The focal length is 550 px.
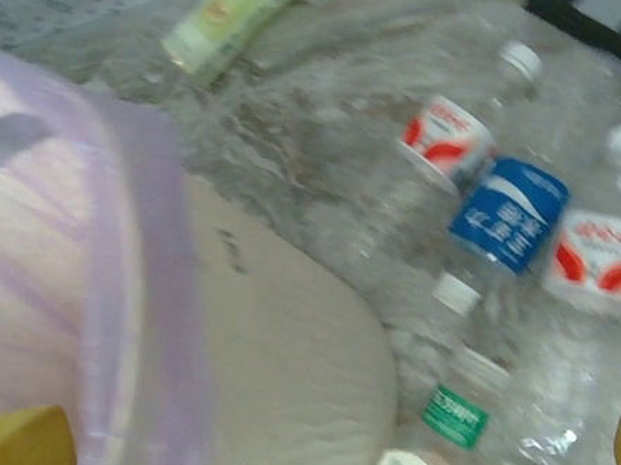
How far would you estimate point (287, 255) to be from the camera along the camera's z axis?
32.6cm

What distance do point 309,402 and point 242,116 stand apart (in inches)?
14.88

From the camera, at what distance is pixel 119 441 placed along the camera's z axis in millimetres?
162

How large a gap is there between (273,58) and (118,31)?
0.905ft

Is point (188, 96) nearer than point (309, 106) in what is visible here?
No

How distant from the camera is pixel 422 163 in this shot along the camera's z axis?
1.367 feet

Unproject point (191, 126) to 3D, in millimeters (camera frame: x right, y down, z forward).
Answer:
(-132, -119, 623)

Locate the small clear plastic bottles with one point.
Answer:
(508, 214)

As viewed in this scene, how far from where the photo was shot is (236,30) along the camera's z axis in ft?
1.90

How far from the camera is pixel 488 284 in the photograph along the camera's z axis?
0.42 metres

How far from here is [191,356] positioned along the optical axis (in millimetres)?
186

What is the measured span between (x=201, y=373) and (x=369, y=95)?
0.39m

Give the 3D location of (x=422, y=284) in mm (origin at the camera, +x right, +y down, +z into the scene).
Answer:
(91, 42, 445)

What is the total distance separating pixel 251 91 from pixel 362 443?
1.271 ft

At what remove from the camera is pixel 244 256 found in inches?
10.13

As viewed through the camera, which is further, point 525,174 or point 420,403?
point 420,403

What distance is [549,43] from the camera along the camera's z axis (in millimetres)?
452

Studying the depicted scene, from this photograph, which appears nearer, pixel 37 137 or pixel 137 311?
pixel 137 311
